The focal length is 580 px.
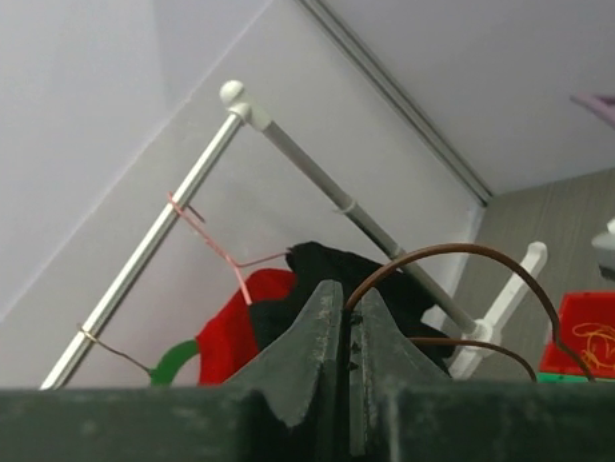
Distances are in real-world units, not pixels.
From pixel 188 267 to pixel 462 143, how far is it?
59.0 cm

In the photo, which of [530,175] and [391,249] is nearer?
[391,249]

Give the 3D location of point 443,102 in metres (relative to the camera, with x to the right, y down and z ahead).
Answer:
(0.251, -0.237, 1.041)

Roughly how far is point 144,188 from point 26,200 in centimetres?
14.3

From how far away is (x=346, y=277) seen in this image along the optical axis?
77.2 cm

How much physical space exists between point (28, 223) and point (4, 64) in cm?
19.5

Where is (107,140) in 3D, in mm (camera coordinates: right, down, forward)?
(-259, -118, 774)

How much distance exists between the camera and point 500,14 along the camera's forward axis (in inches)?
33.47

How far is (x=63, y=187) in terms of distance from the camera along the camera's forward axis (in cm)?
73.4

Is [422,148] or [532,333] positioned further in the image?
[422,148]

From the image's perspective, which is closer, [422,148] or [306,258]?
[306,258]

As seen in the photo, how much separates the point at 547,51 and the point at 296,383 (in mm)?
911

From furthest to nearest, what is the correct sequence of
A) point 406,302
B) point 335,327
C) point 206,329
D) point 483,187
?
point 483,187, point 406,302, point 206,329, point 335,327

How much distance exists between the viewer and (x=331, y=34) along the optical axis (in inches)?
40.01

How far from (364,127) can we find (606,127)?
1.334 ft

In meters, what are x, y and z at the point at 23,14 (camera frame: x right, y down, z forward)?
(-0.352, -0.270, 0.740)

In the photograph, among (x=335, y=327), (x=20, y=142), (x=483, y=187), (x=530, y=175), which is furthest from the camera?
(x=483, y=187)

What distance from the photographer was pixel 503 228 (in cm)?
105.9

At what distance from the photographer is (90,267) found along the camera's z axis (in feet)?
2.412

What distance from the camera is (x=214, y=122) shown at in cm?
86.3

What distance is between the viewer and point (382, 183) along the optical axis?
1.031 meters

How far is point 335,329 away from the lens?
0.354 feet

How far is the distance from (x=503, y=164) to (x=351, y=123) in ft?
1.033
